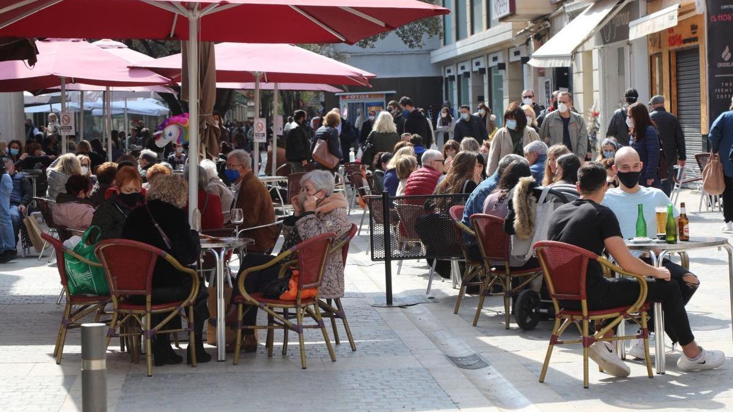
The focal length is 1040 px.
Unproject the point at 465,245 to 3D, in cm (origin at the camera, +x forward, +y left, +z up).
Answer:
(934, -89, -35)

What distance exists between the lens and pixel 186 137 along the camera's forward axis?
12516mm

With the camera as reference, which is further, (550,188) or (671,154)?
(671,154)

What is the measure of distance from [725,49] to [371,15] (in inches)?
428

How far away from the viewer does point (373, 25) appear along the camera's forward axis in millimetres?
9398

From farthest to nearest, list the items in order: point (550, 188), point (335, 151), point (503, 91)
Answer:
point (503, 91) → point (335, 151) → point (550, 188)

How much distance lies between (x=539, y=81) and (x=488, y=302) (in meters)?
22.9

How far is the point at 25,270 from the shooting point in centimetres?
1233

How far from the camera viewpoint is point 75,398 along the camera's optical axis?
6.29m

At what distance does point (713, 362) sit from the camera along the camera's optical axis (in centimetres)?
674

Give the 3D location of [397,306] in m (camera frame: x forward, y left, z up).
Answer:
(9.69, -0.29, -0.94)

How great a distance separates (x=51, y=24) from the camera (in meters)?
9.55

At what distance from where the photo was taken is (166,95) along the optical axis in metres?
28.0

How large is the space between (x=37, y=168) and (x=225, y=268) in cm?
1110

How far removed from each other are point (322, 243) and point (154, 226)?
1.16 m

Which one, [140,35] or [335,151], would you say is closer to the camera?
[140,35]

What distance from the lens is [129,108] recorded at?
3822cm

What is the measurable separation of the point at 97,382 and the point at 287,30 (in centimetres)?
644

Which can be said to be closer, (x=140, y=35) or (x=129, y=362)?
(x=129, y=362)

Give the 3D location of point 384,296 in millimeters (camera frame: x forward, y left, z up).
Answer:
(10352, -180, -901)

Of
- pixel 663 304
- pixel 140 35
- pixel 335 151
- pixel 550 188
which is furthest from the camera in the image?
pixel 335 151

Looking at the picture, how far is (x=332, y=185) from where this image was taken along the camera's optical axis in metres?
7.88

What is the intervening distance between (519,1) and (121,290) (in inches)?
921
